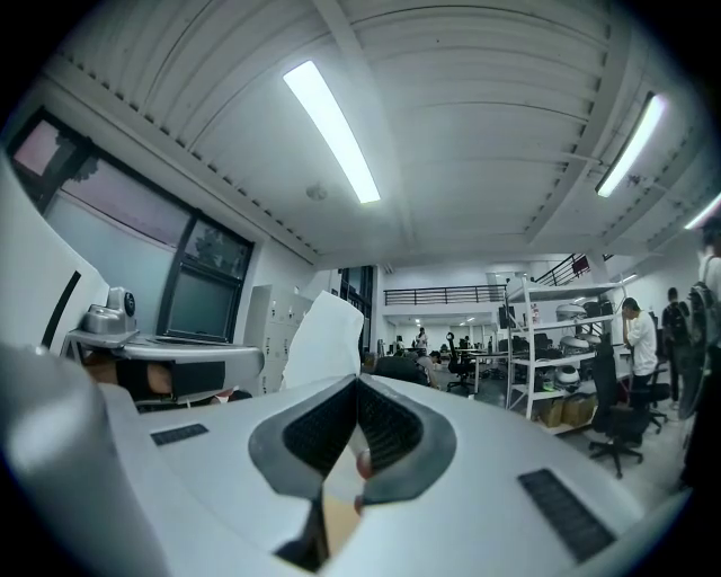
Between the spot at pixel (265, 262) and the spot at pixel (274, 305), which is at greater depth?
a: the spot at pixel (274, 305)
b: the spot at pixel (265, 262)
b
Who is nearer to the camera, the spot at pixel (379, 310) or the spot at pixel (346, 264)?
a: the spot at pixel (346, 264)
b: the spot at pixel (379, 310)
a
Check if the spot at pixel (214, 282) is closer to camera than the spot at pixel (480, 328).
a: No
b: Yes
b
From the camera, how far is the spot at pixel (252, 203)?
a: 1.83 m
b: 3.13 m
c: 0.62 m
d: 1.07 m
a
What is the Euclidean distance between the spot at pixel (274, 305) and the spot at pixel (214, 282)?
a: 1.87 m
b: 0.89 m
b
